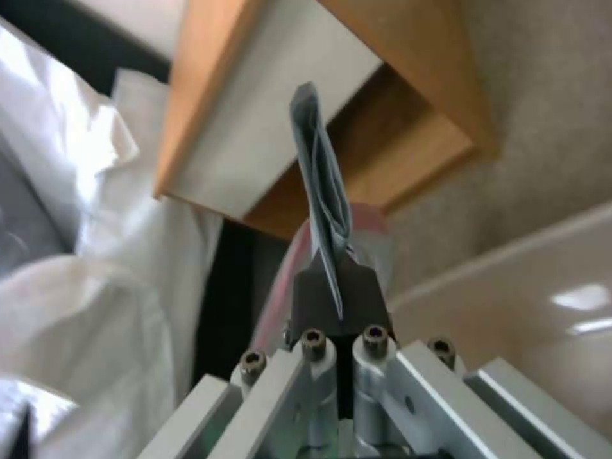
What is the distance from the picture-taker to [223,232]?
67.4cm

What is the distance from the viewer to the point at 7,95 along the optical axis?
1.846 feet

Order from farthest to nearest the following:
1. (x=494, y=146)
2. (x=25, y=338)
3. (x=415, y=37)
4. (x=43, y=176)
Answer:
1. (x=43, y=176)
2. (x=494, y=146)
3. (x=415, y=37)
4. (x=25, y=338)

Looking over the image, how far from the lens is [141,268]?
20.83 inches

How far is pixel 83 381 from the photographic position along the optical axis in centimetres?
40.0

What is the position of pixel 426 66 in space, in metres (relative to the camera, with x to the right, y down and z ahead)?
(0.158, -0.160, 0.406)

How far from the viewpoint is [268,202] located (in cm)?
66.6

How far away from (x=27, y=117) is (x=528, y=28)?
890 millimetres

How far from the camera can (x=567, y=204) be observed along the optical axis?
422 millimetres

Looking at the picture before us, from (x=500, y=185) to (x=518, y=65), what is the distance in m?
0.16

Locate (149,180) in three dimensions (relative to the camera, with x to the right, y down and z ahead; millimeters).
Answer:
(-302, -71, 600)

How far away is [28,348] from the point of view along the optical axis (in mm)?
330

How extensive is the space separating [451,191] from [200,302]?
1.588 feet

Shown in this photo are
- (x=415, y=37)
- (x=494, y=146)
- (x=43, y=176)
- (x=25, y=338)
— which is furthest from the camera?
(x=43, y=176)

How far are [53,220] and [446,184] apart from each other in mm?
775

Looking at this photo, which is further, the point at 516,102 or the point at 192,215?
the point at 192,215

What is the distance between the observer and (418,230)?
1.973ft

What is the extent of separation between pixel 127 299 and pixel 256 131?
0.26m

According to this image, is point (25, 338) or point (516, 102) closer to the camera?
point (25, 338)

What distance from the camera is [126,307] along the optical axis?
0.45 meters

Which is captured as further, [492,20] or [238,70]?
[492,20]

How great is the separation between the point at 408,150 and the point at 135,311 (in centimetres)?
49.4

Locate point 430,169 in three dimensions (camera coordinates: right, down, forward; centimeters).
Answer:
(21.2, -7.7, 52.9)
